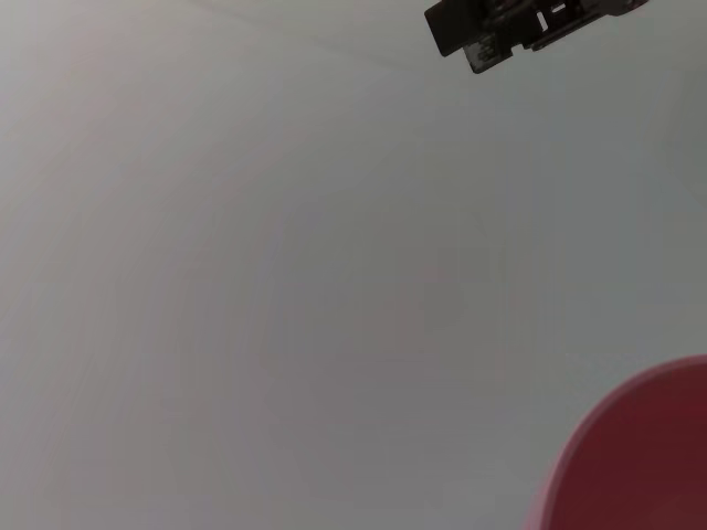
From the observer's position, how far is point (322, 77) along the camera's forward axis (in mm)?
754

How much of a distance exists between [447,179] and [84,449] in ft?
1.368

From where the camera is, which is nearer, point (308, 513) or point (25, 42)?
point (308, 513)

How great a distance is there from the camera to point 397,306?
0.610 metres

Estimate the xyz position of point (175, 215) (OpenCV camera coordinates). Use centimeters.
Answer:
(-16.8, -5.1, 66.2)

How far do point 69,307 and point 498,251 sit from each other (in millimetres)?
400

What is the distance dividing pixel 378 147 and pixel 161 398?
0.331 m

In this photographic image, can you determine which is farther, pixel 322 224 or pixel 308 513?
pixel 322 224

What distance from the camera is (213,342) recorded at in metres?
0.596

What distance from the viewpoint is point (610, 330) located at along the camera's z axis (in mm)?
589

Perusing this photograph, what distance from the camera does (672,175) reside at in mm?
693

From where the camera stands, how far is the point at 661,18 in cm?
80.9

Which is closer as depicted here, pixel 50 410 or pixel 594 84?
pixel 50 410

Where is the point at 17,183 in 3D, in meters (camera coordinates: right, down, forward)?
(-0.330, -0.085, 0.683)

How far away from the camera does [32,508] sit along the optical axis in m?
0.529

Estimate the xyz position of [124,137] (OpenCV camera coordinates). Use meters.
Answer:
(-0.233, -0.137, 0.712)

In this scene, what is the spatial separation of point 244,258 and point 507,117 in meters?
0.322

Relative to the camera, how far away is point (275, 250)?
643mm

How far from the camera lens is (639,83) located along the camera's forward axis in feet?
2.473

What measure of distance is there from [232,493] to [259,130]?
1.220 feet

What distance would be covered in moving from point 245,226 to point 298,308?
0.105m
